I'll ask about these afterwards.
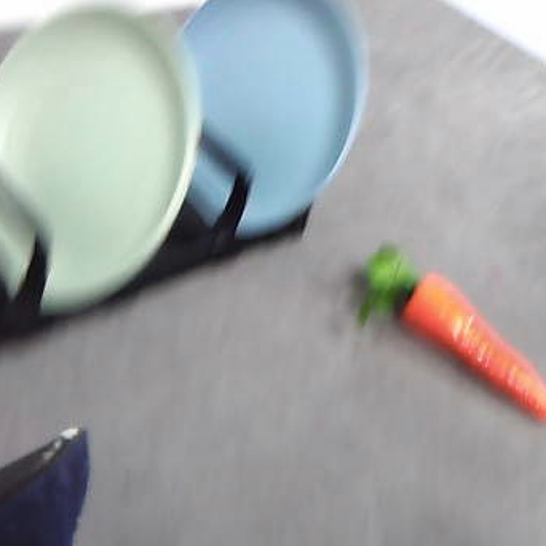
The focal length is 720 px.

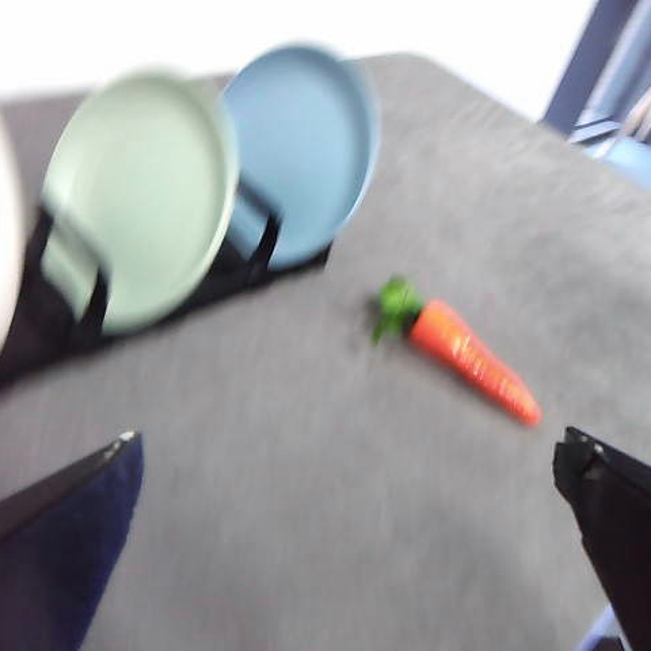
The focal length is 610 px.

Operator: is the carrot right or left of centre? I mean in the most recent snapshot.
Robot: Right
